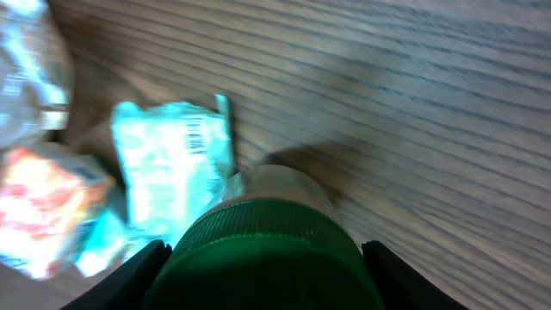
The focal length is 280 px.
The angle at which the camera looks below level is 72°.
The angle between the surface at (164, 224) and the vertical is 70°.
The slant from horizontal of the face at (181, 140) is 2°.
